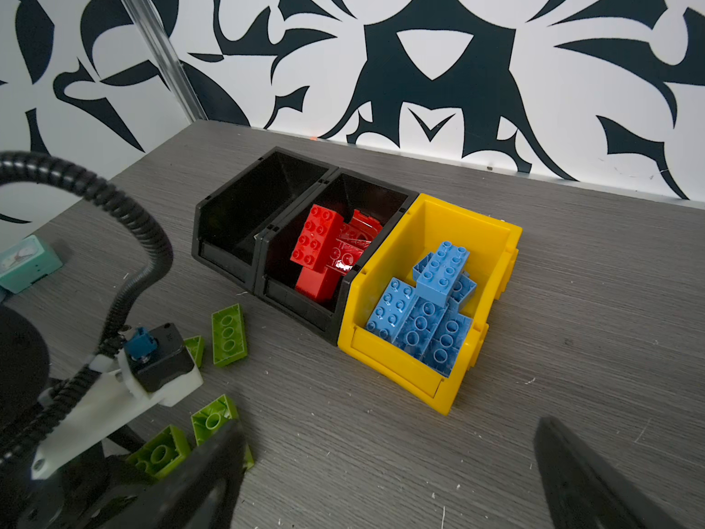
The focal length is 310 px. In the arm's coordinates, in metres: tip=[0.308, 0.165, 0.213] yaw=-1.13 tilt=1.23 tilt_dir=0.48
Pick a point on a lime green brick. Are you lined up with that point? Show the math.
Lime green brick: pixel (164, 452)
Going straight down, the gripper lands at: (419, 515)
Error right in the image ≈ -0.221 m
Error up in the image ≈ 0.043 m
Image right, in the arm's axes = (cos(yaw), sin(yaw)) = (cos(-1.13), sin(-1.13)) = (0.427, -0.904)
Image up, in the arm's axes = (-sin(yaw), cos(yaw)) = (0.904, 0.427)
Move = error right × image right + error up × image up = -0.221 × (0.427, -0.904) + 0.043 × (0.904, 0.427) = (-0.055, 0.218) m
New position = tip + move = (0.308, 0.165) + (-0.055, 0.218) = (0.253, 0.383) m
Distance to move = √((-0.055)² + 0.218²) = 0.225 m
Lined up (within 0.02 m)? 0.225 ≥ 0.02, so no
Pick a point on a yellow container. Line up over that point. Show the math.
Yellow container: pixel (434, 222)
Going straight down, the gripper lands at: (419, 515)
Error right in the image ≈ 0.038 m
Error up in the image ≈ 0.252 m
Image right, in the arm's axes = (cos(yaw), sin(yaw)) = (cos(-1.13), sin(-1.13)) = (0.427, -0.904)
Image up, in the arm's axes = (-sin(yaw), cos(yaw)) = (0.904, 0.427)
Move = error right × image right + error up × image up = 0.038 × (0.427, -0.904) + 0.252 × (0.904, 0.427) = (0.244, 0.073) m
New position = tip + move = (0.308, 0.165) + (0.244, 0.073) = (0.552, 0.238) m
Distance to move = √(0.244² + 0.073²) = 0.255 m
Lined up to begin with (within 0.02 m)? 0.255 ≥ 0.02, so no
